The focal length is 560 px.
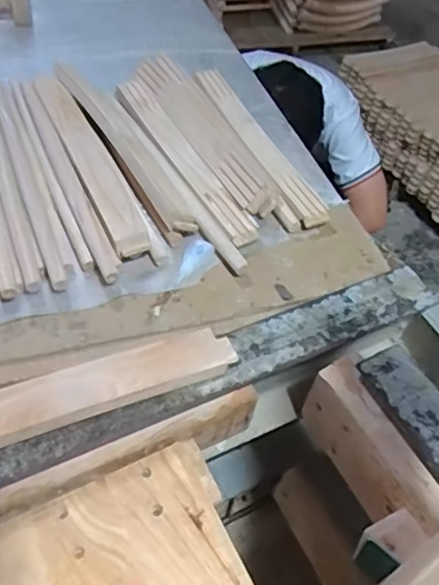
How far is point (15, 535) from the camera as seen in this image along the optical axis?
0.487 metres

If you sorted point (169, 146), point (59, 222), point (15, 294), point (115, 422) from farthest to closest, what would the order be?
point (169, 146) > point (59, 222) > point (15, 294) > point (115, 422)

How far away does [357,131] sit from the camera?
126.7 centimetres

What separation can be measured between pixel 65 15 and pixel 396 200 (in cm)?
126.4

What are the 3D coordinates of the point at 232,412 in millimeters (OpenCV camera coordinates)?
(13, 120, 580)

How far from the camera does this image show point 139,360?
54.2 centimetres

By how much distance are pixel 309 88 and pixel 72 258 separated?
0.669 m

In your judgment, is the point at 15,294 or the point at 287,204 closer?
the point at 15,294

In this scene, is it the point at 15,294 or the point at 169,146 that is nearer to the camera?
the point at 15,294

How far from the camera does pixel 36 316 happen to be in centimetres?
64.7

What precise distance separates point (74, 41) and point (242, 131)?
1.433 feet

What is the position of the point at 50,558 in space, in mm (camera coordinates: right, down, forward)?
(-140, 219, 479)

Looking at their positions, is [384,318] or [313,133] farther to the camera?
[313,133]

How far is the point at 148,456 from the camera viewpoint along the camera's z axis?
539mm

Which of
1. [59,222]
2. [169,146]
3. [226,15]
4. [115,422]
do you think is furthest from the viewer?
[226,15]

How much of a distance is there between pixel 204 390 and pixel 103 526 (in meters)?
0.147

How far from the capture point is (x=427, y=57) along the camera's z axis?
1.991 meters

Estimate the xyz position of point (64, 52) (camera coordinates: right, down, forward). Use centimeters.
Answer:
(-29.8, -46.3, 104.7)

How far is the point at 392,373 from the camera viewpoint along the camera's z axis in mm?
572

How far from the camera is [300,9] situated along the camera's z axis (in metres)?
2.323

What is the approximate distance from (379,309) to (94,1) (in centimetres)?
93.4

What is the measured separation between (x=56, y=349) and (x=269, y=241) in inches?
12.16

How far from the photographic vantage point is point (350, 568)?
72.7 centimetres
